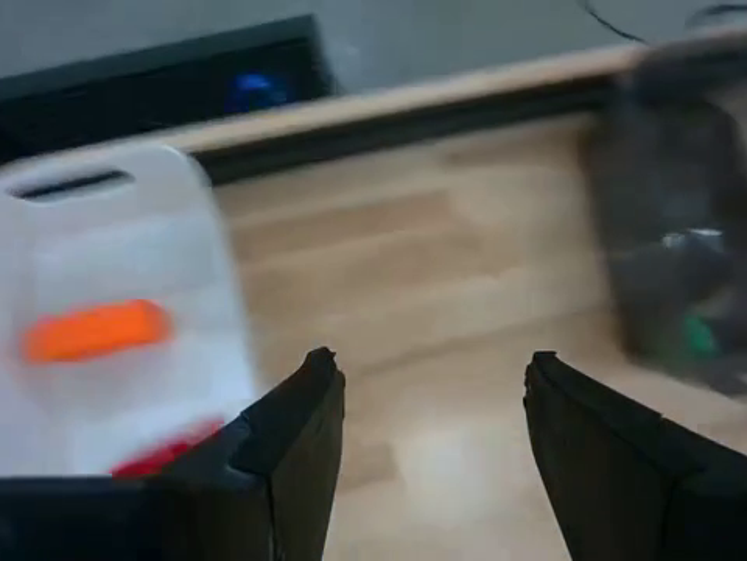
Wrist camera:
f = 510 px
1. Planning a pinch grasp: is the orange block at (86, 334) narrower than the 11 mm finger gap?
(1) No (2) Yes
1
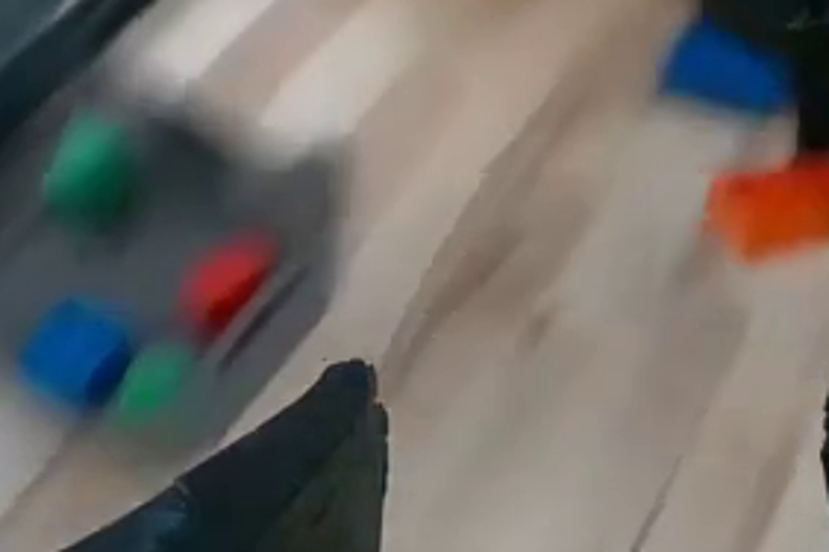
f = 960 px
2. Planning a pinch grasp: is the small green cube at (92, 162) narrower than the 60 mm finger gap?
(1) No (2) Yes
2
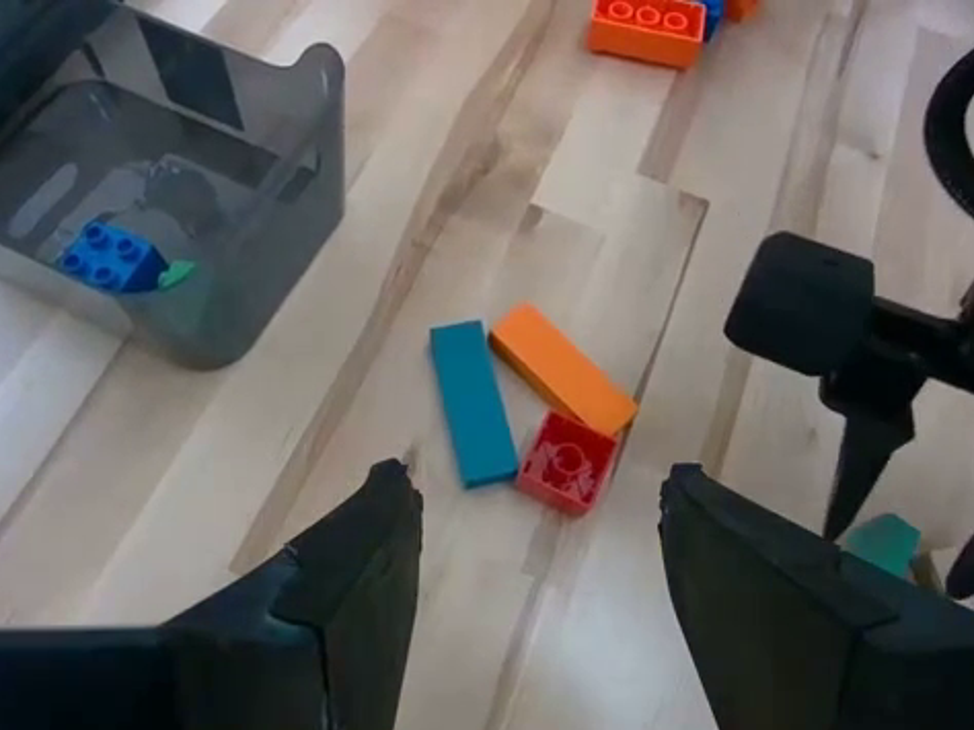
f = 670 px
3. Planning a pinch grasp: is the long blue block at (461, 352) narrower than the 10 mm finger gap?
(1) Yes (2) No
2
